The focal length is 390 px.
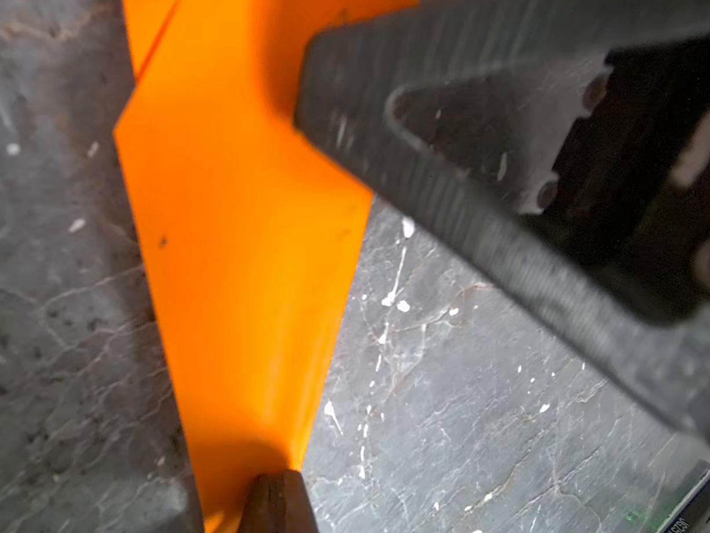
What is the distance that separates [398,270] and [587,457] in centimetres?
17.2

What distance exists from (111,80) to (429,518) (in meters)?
0.15

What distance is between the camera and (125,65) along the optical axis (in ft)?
0.18

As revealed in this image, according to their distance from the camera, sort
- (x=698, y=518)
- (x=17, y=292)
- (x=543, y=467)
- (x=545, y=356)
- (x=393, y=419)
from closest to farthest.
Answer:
1. (x=17, y=292)
2. (x=393, y=419)
3. (x=545, y=356)
4. (x=543, y=467)
5. (x=698, y=518)

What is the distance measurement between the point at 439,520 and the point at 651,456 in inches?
7.71

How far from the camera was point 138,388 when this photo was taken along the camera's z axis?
2.68 inches

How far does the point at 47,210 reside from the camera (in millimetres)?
53

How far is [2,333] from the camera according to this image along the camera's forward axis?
0.171 feet

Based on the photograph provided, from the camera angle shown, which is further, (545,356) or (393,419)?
(545,356)

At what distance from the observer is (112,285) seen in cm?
6.1

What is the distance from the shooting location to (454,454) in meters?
0.14

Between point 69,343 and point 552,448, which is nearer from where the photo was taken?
point 69,343

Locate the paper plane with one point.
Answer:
[239,236]

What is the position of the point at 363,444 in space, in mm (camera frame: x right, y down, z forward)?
(2, 47, 112)

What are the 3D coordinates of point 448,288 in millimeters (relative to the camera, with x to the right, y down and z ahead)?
(25, 6, 119)

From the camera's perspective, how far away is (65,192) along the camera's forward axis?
0.178ft

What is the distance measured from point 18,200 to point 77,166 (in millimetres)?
10

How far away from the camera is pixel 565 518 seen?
21.7 cm
